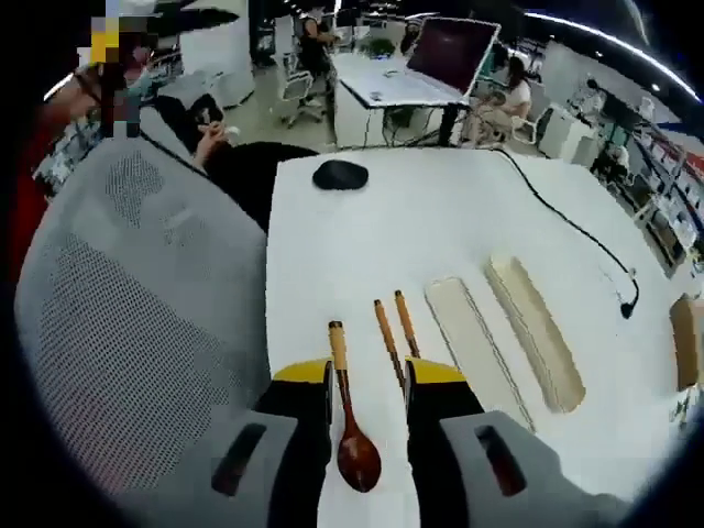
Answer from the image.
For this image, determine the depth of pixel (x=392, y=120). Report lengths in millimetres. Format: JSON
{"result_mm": 2229}
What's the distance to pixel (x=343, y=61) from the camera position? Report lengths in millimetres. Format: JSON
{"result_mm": 2040}
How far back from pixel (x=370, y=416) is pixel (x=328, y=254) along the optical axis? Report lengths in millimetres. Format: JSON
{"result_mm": 123}
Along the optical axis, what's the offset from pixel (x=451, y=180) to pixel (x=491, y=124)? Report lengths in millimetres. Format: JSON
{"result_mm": 1357}
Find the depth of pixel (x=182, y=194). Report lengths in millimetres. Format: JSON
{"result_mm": 204}
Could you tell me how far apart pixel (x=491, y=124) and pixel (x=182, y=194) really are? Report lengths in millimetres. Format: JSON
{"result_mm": 2493}
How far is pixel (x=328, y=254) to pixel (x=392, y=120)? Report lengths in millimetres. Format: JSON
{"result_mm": 2460}
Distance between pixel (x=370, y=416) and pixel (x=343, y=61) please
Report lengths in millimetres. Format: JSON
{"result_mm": 3135}
